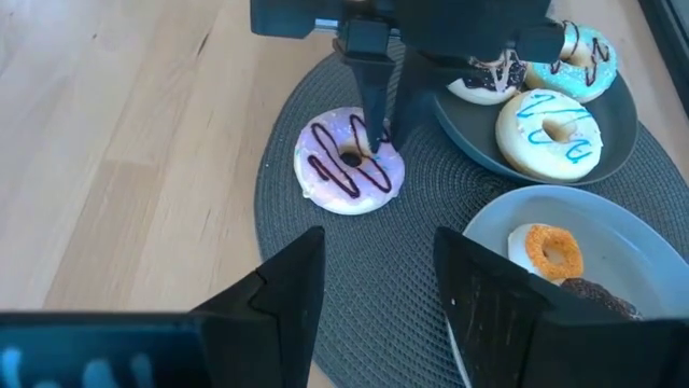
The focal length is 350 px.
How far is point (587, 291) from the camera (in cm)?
20.6
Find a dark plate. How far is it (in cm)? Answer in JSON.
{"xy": [467, 119], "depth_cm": 29.9}
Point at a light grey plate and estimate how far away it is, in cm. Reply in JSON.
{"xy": [635, 264], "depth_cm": 26.1}
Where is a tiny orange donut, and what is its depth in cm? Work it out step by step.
Position in the image: (553, 251)
Opposite edges: (550, 226), (557, 278)
Apparent size = √((557 − 550)² + (278 − 226)²) = 52 px
Actual size ≈ 3.7 cm
Distance = focal length × actual size / apparent size = 350 × 3.7 / 52 = 24.9 cm
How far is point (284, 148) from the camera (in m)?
0.273
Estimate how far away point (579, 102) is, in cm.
31.4
